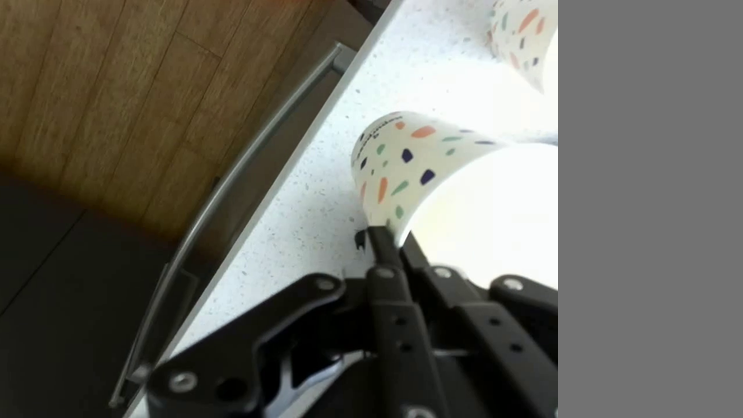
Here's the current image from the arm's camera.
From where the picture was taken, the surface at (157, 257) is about one hundred thirty-one centimetres away.
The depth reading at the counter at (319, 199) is thirty-eight centimetres.
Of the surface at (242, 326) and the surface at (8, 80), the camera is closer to the surface at (242, 326).
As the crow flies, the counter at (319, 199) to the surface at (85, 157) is one hundred eighteen centimetres.
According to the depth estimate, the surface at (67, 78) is one hundred twenty-four centimetres from the camera.
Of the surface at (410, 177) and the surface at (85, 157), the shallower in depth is the surface at (410, 177).
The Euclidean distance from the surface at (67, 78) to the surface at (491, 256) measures one hundred thirty-one centimetres.
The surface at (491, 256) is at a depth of nineteen centimetres.
